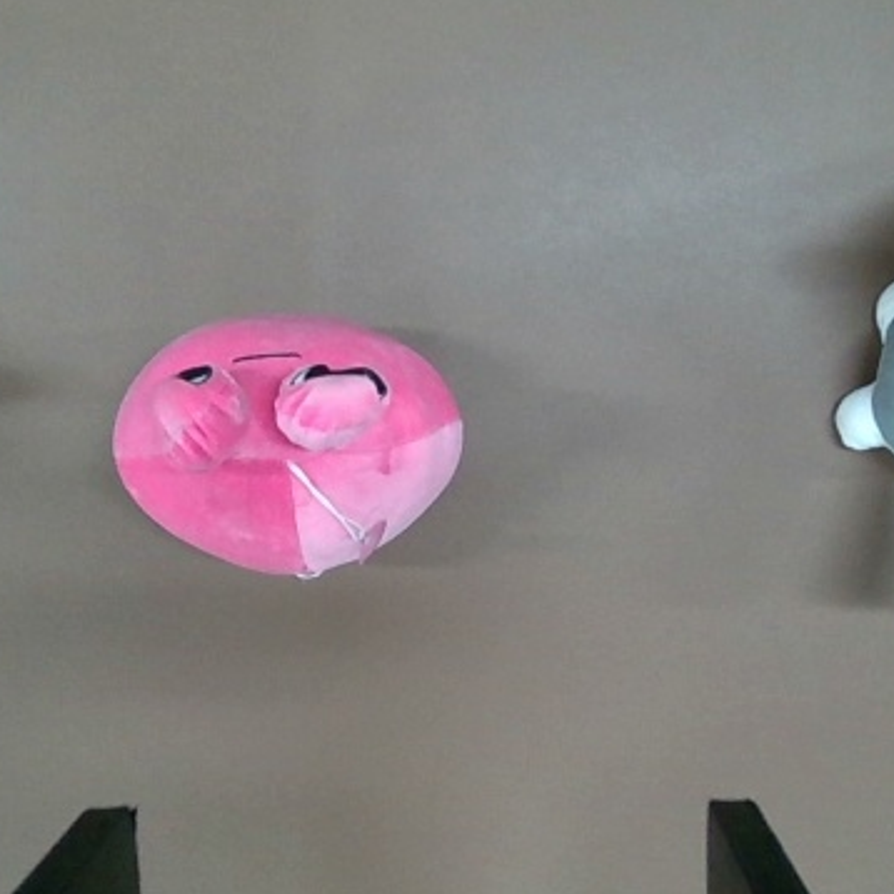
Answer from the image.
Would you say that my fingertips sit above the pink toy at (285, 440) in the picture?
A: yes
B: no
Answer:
B
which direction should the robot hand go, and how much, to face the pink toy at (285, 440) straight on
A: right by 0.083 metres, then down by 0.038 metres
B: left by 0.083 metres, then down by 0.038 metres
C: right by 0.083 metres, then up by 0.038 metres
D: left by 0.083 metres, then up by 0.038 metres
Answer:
D
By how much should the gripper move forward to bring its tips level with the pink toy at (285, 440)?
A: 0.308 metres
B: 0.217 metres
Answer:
A
